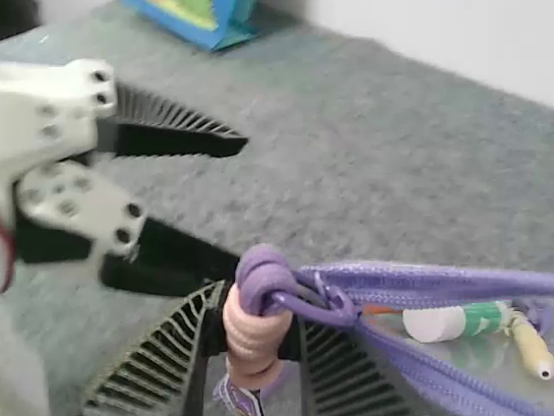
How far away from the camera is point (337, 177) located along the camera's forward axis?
40.6cm

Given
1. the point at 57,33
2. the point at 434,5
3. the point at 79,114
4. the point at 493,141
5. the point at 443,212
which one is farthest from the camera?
the point at 57,33

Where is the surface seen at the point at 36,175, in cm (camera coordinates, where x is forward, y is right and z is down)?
(14.7, -7.6, -1.0)

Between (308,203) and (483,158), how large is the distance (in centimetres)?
17.3

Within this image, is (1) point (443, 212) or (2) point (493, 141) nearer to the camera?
(1) point (443, 212)

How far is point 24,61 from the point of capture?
567 millimetres

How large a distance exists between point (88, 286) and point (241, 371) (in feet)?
0.81

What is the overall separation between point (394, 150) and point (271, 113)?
13.3cm

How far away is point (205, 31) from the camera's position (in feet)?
1.86

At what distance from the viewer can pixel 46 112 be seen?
14.9cm

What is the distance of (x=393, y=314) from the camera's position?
288 millimetres

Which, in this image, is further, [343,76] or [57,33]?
[57,33]

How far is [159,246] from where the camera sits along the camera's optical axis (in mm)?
165

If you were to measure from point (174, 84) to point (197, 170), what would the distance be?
15.3 cm

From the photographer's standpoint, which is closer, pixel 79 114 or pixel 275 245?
pixel 79 114

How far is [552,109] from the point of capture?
0.47 m

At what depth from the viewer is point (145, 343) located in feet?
0.33

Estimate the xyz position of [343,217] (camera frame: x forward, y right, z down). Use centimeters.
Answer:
(37.3, 5.4, 0.7)

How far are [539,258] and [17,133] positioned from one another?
1.129 feet

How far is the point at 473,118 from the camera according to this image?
46.4 centimetres

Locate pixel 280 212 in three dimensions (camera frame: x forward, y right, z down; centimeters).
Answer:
(37.8, 0.3, 0.3)

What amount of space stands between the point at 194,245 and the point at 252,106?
337mm

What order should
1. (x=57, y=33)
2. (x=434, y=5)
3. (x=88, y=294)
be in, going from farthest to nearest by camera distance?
(x=57, y=33), (x=434, y=5), (x=88, y=294)
